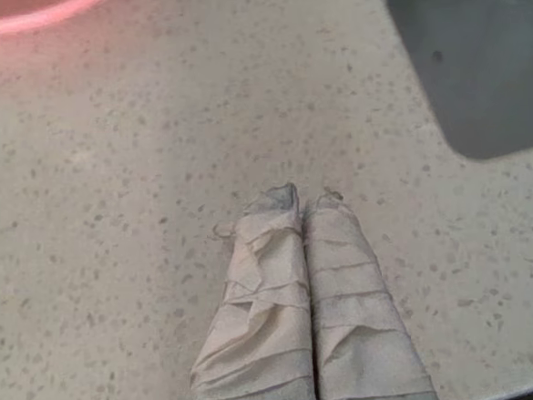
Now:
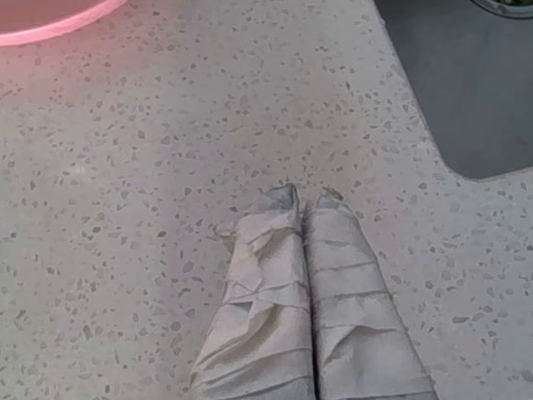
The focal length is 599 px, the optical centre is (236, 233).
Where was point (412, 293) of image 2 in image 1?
[416, 277]
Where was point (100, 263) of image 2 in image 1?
[102, 251]
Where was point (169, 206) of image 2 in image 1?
[170, 192]
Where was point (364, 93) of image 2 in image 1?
[367, 74]
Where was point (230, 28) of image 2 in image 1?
[229, 11]
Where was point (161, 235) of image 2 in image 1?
[163, 222]
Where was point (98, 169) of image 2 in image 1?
[99, 157]
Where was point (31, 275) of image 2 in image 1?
[34, 264]
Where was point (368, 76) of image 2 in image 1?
[370, 56]
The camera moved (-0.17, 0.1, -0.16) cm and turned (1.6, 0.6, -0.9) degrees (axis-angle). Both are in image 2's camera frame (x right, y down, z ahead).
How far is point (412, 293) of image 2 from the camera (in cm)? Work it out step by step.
In image 1: (416, 277)
Lens distortion: small
With the camera's turn undone = (416, 277) rotated by (-1.6, -0.6, 0.9) degrees = (409, 296)
Shift in x = 409 - 412 = -3 px, too small to triangulate
Depth by eye ~ 25.7 cm
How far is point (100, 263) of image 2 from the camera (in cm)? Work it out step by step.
In image 1: (102, 251)
Lens distortion: small
With the camera's turn undone = (102, 251) rotated by (-1.6, -0.6, 0.9) degrees = (95, 266)
Shift in x = 95 - 100 = -5 px, too small to triangulate
Depth by eye ~ 26.2 cm
